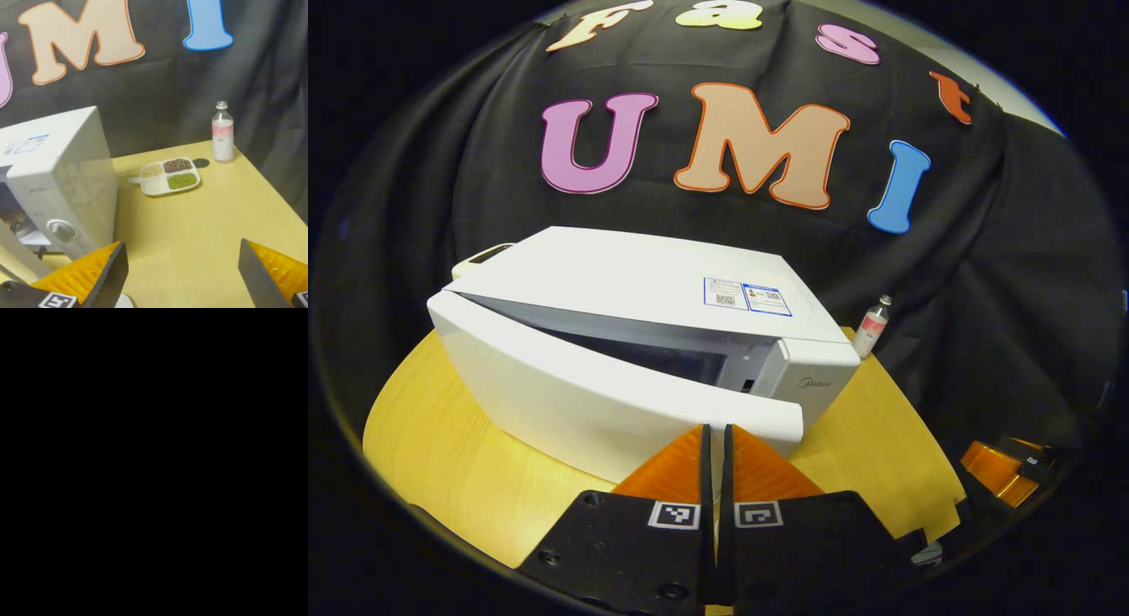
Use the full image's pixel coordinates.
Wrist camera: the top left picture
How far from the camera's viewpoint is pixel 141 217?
18.43 inches

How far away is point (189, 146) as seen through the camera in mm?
725

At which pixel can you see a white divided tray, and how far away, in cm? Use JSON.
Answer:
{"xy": [170, 176], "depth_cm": 57.3}

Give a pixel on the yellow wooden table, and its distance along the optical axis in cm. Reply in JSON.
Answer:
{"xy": [206, 246], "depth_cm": 35.7}

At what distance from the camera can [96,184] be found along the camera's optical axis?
0.399 meters

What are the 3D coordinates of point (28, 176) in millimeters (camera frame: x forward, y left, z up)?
(248, 162, -31)

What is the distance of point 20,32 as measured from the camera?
503 millimetres

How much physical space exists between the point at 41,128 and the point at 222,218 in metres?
0.420

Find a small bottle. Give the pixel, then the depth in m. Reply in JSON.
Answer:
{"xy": [223, 140], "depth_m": 0.551}

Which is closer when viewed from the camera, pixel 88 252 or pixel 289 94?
pixel 88 252

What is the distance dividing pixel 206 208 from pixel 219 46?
53.1cm

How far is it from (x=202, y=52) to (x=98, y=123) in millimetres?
395

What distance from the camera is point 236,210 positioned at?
1.364 ft

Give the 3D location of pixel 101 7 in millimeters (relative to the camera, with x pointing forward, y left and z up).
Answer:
(495, 170, 486)

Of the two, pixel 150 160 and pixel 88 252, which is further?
pixel 150 160

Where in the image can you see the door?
(4, 239)

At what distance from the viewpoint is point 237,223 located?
0.384 meters

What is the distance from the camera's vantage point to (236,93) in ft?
2.109

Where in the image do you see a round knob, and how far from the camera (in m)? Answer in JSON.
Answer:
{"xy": [60, 230], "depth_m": 0.286}

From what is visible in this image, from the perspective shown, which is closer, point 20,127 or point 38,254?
point 38,254

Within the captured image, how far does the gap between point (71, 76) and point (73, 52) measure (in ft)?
0.282

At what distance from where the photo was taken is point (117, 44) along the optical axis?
1.858ft
